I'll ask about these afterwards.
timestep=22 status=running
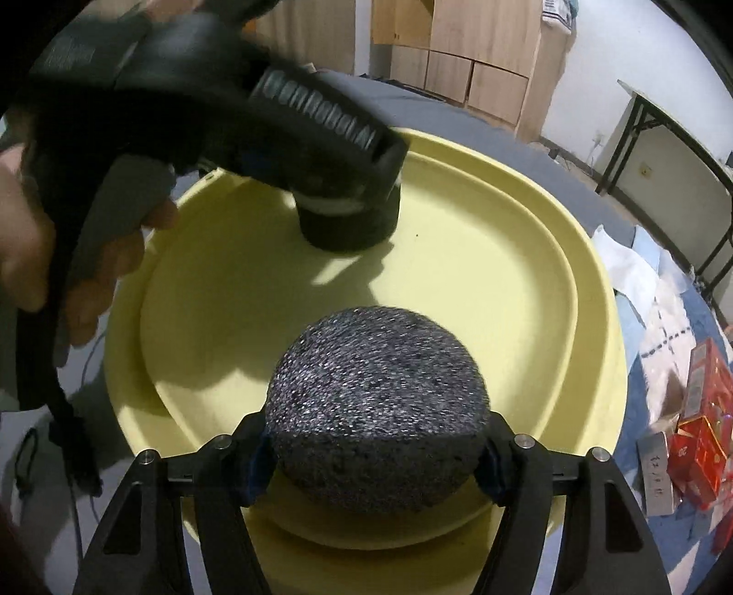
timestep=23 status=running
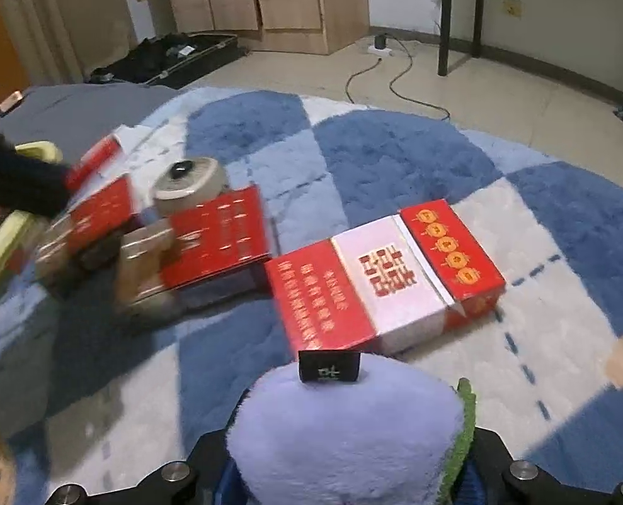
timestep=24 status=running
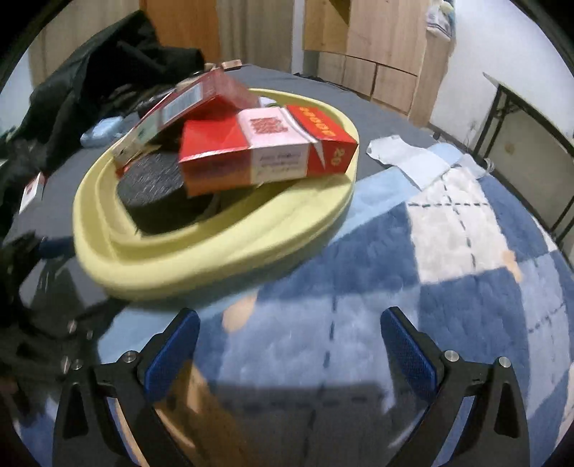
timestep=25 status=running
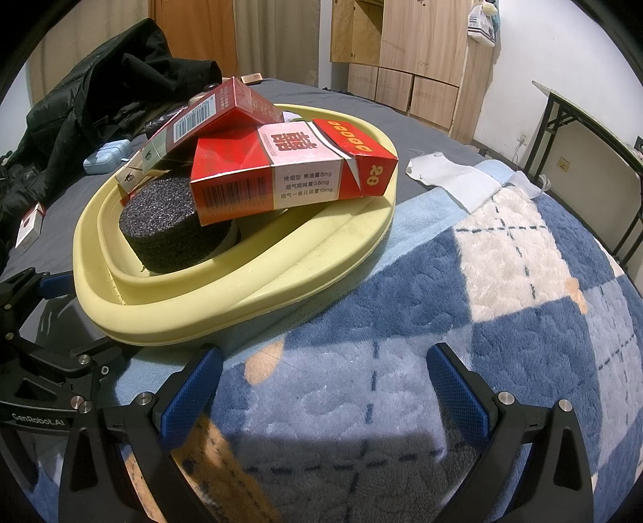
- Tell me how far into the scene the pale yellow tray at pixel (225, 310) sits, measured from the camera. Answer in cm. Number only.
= 8.7
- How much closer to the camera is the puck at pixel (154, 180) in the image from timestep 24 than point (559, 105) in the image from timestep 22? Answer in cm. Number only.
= 116.6
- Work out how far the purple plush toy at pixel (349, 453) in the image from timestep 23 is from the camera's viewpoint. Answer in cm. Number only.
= 7.8
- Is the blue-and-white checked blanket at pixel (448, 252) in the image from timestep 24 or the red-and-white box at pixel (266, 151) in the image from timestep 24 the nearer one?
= red-and-white box
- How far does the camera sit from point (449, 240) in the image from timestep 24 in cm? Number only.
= 14.3
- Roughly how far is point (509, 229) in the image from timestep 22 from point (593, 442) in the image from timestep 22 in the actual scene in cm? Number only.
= 14.3
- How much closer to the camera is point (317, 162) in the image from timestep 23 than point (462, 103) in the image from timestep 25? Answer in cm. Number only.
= 101.4
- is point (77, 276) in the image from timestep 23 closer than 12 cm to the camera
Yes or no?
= No.
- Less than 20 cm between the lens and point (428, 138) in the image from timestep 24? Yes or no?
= No.
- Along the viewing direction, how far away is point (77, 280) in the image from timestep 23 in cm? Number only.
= 27.2
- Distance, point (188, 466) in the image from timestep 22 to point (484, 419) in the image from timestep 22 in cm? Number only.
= 9.4
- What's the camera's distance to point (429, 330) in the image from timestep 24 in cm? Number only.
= 10.5
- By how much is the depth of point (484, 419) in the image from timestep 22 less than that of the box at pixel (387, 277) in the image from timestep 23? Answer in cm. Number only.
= 9.7
